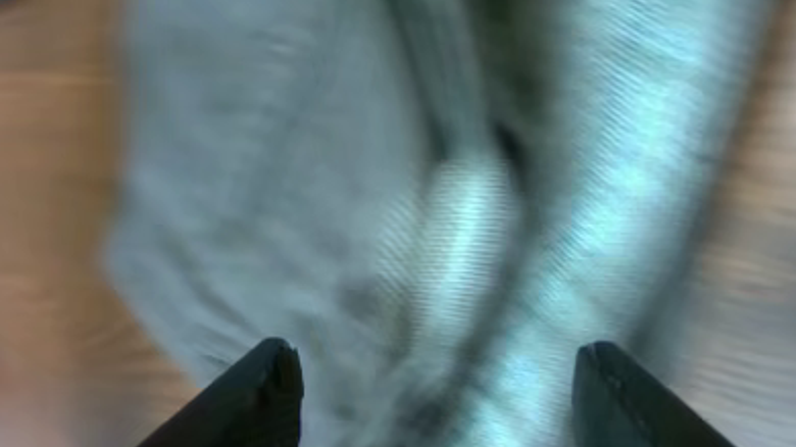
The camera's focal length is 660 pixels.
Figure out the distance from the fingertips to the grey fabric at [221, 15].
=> ~10.1 in
